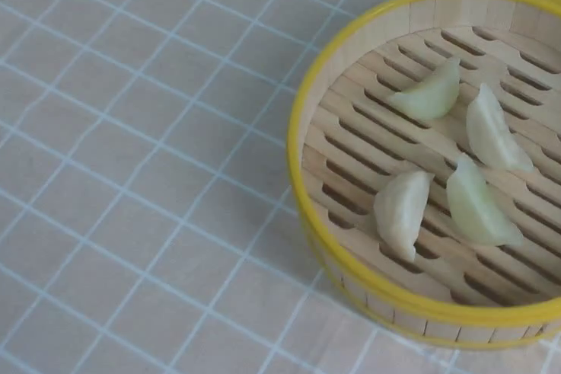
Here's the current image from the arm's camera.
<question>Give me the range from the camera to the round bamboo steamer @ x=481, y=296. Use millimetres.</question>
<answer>~377 mm</answer>
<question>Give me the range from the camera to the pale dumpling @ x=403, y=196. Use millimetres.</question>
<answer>~401 mm</answer>
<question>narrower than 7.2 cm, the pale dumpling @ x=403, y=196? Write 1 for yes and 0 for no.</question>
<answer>1</answer>
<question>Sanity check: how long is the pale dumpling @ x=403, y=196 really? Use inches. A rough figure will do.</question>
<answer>~2 in</answer>
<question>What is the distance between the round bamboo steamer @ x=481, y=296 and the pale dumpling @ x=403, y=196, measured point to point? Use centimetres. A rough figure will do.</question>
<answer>~7 cm</answer>
